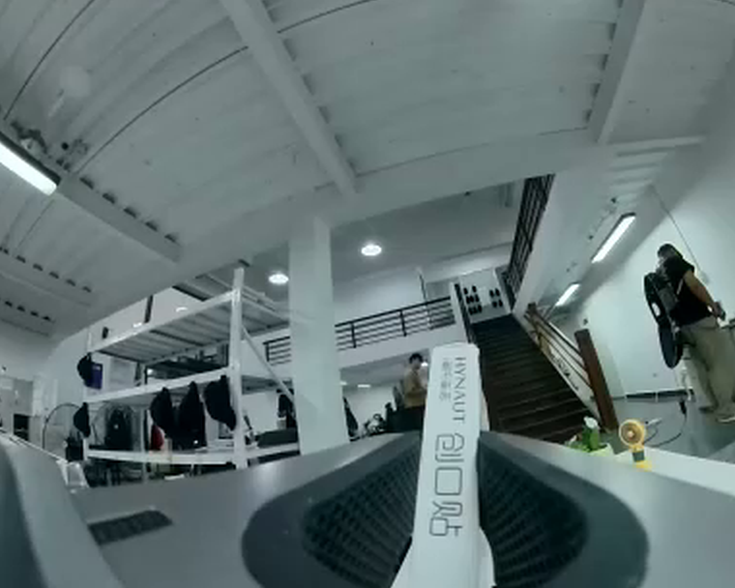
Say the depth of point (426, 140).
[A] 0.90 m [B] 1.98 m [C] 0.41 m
B

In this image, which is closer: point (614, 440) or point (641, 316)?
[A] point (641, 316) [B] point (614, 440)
B

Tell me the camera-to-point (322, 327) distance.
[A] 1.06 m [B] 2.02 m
B

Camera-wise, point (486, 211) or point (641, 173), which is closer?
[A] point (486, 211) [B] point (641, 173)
B

